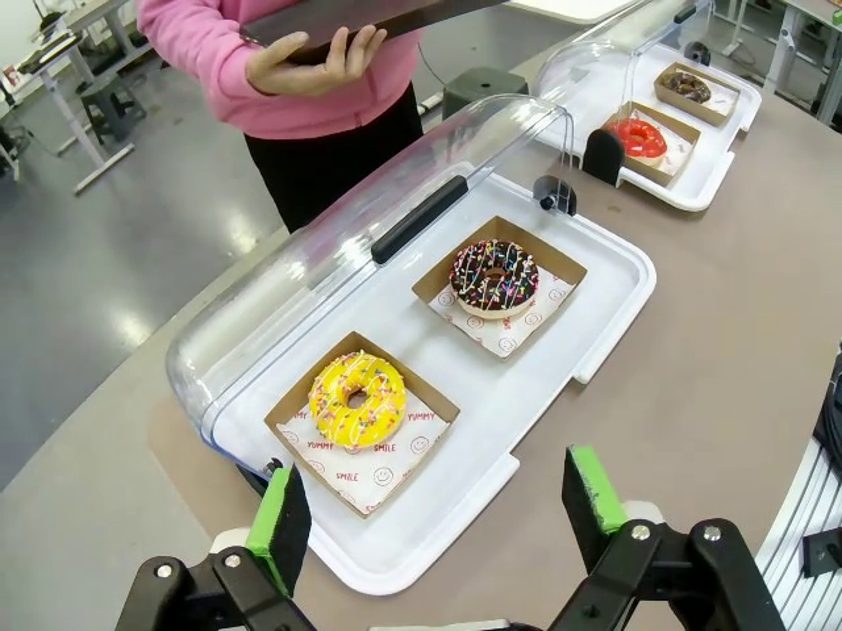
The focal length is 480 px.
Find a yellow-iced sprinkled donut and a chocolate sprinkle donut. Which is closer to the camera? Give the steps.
Yellow-iced sprinkled donut: at (366, 426), depth ~ 42.1 cm
Chocolate sprinkle donut: at (509, 285), depth ~ 47.7 cm
Comparison: 42.1 < 47.7
Closer: yellow-iced sprinkled donut
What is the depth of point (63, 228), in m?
2.184
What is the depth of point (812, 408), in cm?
39.8
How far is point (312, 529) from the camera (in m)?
0.388
